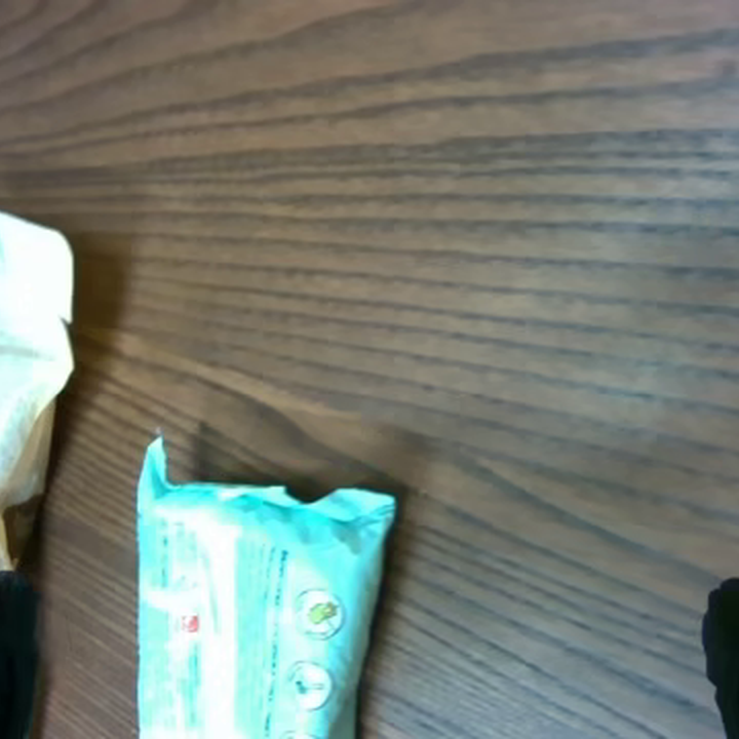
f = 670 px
[INFO] the packet at pixel (259, 563) left/right of gripper: Left
[INFO] measured depth of the packet at pixel (259, 563): 170 millimetres
